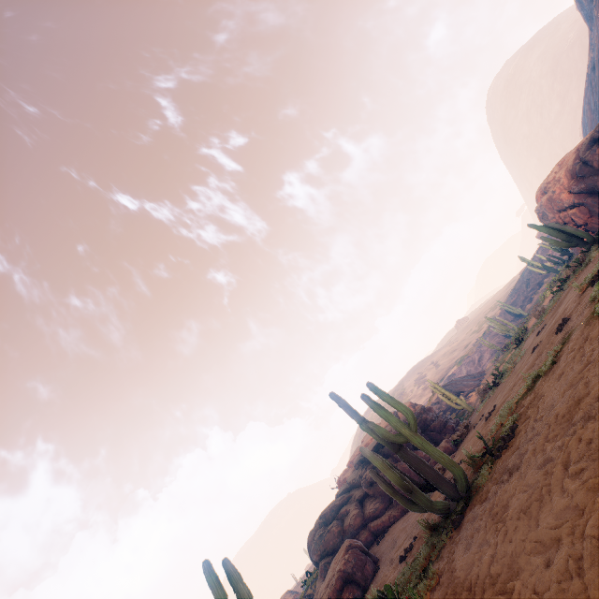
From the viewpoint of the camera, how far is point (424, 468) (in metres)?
7.13

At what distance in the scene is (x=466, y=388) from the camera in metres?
31.5

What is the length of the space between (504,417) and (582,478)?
20.3 ft

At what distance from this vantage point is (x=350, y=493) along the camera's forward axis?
19.1 m

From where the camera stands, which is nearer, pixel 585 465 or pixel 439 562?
pixel 585 465

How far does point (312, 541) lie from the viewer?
60.7 ft

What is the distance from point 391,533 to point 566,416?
13461mm

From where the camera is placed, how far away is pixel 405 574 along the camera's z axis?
22.3 ft

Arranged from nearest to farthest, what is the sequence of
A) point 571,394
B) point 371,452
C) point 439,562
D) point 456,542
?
point 571,394 → point 456,542 → point 439,562 → point 371,452

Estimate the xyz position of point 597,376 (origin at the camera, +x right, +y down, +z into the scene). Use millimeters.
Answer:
(4020, 1041, 4039)

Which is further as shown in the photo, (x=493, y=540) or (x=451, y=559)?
(x=451, y=559)

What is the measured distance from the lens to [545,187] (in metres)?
23.7

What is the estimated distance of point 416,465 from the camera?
7227mm

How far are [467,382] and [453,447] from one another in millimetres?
22661

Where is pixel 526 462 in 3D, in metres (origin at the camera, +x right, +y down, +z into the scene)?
(3.37, 2.42, 4.44)

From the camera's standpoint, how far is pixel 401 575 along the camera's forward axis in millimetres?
7297

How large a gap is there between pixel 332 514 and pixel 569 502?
1971 cm

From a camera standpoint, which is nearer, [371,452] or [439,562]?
[439,562]

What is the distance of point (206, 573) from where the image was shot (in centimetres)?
712

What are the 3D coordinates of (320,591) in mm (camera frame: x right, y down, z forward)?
(923, 12776, 13125)

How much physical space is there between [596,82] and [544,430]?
6916 centimetres

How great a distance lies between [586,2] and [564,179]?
2508 inches

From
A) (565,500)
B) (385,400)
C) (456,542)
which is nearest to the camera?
(565,500)
